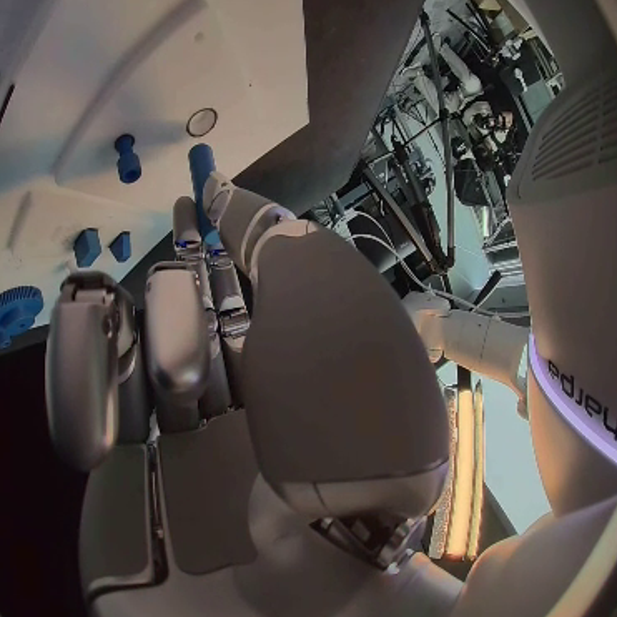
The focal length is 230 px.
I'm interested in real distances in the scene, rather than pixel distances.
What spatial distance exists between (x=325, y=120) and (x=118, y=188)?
0.734ft

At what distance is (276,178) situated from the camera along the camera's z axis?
0.296 m

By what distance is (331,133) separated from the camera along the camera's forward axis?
268 mm

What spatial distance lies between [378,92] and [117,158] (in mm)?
289

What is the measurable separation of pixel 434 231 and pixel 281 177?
52.6 cm

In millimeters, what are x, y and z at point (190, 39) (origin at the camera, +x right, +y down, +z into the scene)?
(-51, -100, 62)

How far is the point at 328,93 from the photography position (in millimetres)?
181

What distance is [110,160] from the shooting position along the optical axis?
0.084 m

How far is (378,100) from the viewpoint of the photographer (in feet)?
0.805

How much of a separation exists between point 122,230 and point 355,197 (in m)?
1.334

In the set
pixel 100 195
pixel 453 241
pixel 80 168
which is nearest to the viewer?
pixel 80 168

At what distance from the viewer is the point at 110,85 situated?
5.2cm

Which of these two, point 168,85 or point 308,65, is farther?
point 308,65

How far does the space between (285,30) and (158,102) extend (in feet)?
0.272

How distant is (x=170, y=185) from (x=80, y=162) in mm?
83

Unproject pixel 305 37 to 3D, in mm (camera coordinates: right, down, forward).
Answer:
(5, -141, 103)

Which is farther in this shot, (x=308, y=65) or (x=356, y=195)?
(x=356, y=195)

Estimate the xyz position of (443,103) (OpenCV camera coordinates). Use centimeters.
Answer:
(39.7, -42.9, 46.2)

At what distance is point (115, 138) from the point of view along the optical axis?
0.075m

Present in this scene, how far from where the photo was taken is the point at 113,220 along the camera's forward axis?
0.420 feet

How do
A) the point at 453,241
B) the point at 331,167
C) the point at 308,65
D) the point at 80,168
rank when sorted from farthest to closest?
the point at 453,241, the point at 331,167, the point at 308,65, the point at 80,168

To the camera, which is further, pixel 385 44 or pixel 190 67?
pixel 385 44

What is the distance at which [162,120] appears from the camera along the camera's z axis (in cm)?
9.0
